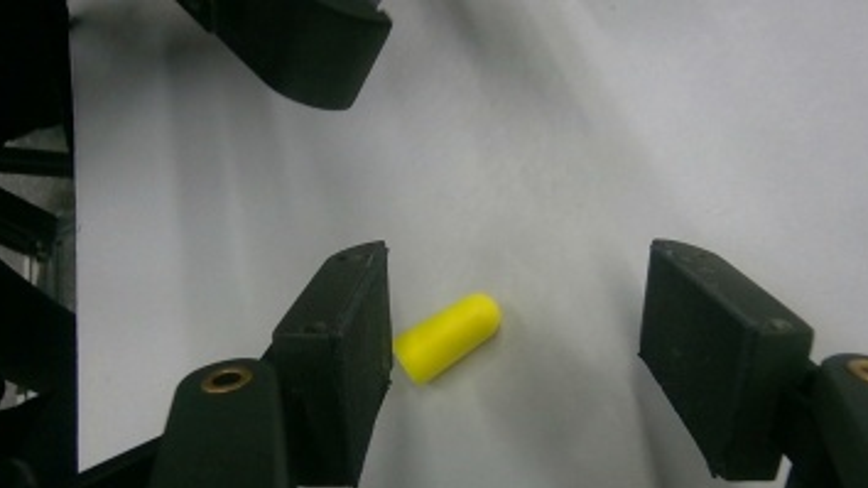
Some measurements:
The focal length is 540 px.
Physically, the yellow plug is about 2.5 cm in length.
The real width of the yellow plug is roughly 1.1 cm.
